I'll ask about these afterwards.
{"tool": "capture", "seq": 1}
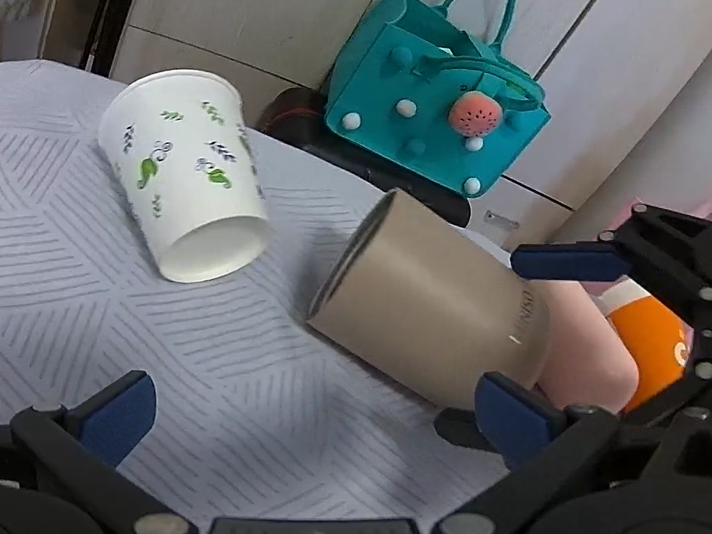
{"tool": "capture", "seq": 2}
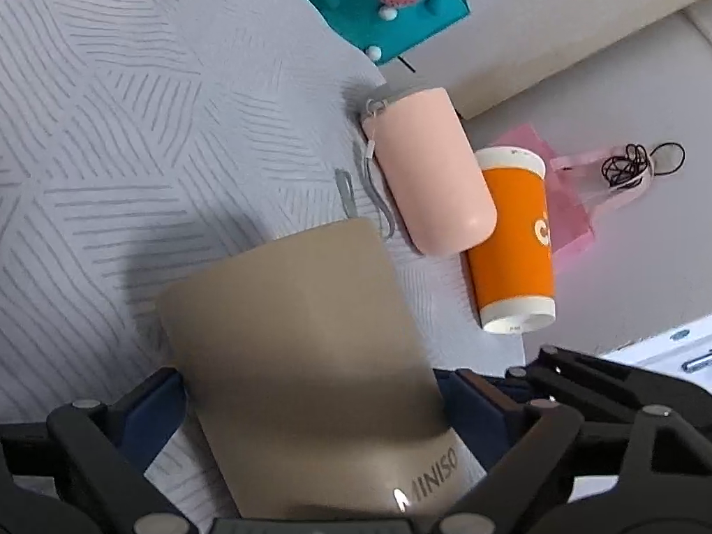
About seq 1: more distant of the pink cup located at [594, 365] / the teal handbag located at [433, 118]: the teal handbag
